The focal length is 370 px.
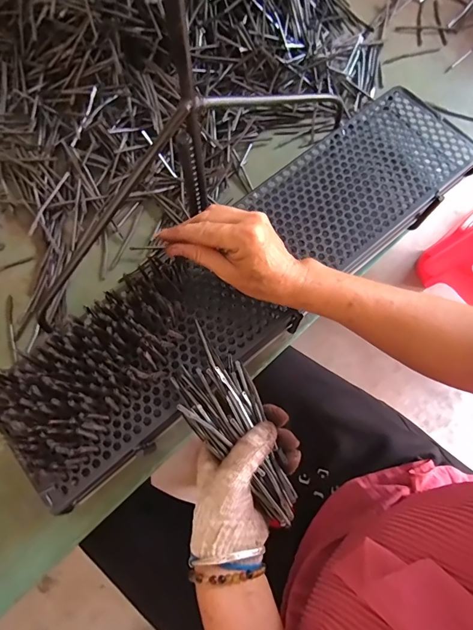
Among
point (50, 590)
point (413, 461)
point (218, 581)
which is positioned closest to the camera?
point (218, 581)

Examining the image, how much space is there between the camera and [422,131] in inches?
18.19

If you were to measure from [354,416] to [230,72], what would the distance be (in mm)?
511

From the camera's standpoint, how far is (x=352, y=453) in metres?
0.440

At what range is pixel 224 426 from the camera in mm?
339

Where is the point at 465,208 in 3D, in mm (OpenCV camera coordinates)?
(809, -377, 1318)

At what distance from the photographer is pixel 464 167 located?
447 millimetres

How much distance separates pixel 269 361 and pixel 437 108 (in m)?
0.470

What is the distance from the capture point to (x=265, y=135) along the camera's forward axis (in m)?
0.541

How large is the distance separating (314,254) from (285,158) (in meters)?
0.149

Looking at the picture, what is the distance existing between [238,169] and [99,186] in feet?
0.640

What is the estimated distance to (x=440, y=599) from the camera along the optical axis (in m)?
0.221

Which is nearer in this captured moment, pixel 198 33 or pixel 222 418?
pixel 222 418

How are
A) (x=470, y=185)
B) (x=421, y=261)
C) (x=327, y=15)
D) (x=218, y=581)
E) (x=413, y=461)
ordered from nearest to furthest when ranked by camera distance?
(x=218, y=581) < (x=413, y=461) < (x=327, y=15) < (x=421, y=261) < (x=470, y=185)

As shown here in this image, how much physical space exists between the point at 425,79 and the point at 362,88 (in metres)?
0.100

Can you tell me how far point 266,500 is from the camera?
324mm

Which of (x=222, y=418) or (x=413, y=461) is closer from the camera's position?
(x=222, y=418)

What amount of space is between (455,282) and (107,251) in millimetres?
953

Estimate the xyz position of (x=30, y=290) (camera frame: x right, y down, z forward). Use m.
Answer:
(-0.264, -0.032, 0.479)

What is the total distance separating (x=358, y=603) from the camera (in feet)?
0.841

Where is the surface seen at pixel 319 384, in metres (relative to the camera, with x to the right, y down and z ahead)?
(0.110, 0.092, 0.492)

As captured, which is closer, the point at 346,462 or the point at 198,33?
the point at 346,462

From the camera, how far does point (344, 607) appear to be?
0.267m
